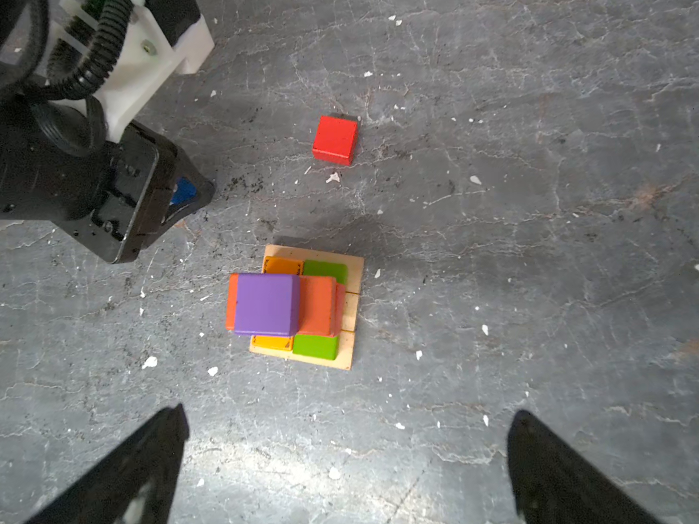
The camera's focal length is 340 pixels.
> Does the purple cube at (265, 303) lie within 6 cm of the gripper's fingertips in a direct line?
a: Yes
b: No
b
> does moving the purple cube at (265, 303) to the loose red cube at (335, 139) mean bringing it closer to the camera or farther from the camera?
a: closer
b: farther
b
> Taking the purple cube at (265, 303) as the starting point, is the loose red cube at (335, 139) up or down in the frame?
a: up
b: down
a
